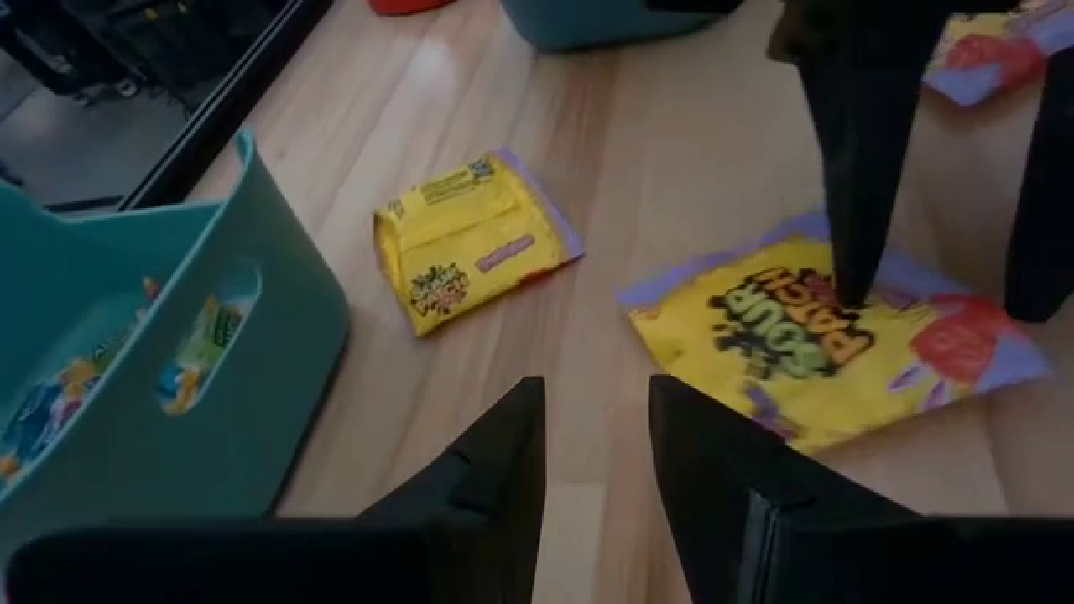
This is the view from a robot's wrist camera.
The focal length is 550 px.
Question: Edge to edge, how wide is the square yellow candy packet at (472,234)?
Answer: 0.072 m

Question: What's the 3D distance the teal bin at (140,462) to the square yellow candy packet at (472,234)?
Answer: 0.131 m

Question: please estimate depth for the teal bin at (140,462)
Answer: 0.135 m

